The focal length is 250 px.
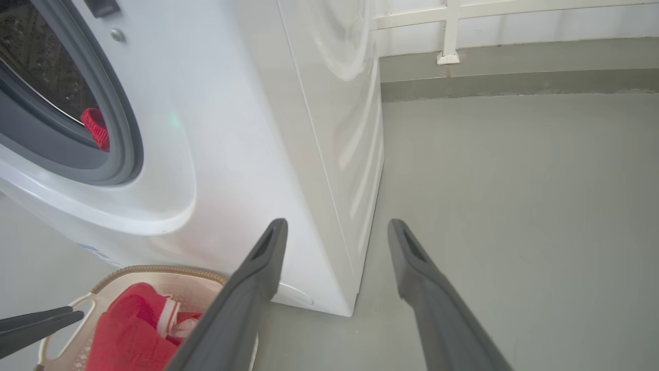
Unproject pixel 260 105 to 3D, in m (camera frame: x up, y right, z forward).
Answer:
(0.046, -0.038, 0.144)

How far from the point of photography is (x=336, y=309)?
0.37 m

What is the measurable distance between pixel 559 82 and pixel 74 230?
1.18 meters

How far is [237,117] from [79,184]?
33.7 cm

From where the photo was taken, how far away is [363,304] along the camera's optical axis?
41.2 centimetres

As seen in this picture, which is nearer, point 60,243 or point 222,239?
point 222,239

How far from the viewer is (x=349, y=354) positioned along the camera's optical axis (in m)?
0.37

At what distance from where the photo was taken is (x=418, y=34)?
2.704ft

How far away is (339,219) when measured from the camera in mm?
287

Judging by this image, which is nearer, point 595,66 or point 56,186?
point 56,186

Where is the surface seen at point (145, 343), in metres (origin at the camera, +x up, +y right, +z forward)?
(-0.194, -0.225, 0.302)

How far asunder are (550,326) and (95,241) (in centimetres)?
74.3

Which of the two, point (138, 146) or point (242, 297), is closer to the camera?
point (242, 297)

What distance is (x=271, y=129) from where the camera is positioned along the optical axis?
0.15 m

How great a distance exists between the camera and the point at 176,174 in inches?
9.82

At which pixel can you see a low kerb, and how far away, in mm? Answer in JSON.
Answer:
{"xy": [514, 78], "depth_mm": 700}

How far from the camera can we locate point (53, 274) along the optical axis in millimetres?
626

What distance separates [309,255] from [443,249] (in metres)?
0.30
